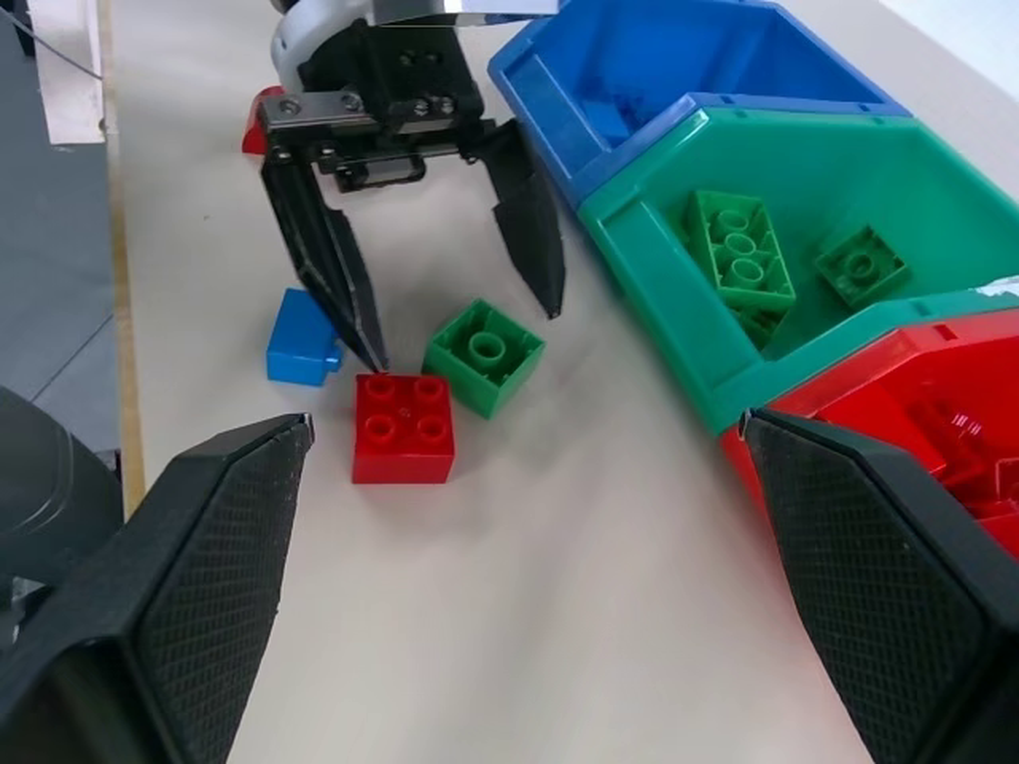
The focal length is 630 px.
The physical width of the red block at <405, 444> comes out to 2.9 centimeters.
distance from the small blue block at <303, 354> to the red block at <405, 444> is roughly 4.7 centimeters
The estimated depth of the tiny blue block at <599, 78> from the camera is 34.5 centimeters.
